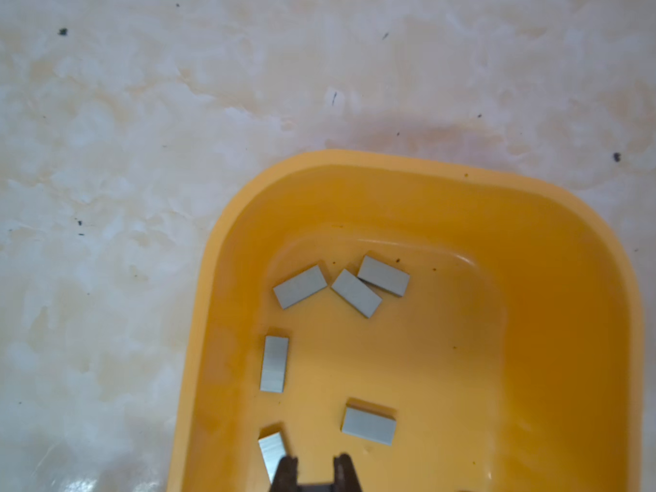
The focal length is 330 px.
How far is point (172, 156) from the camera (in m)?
0.184
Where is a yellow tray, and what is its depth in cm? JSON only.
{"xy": [503, 357], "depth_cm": 17.9}
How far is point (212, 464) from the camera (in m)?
0.142
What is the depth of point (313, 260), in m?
0.179
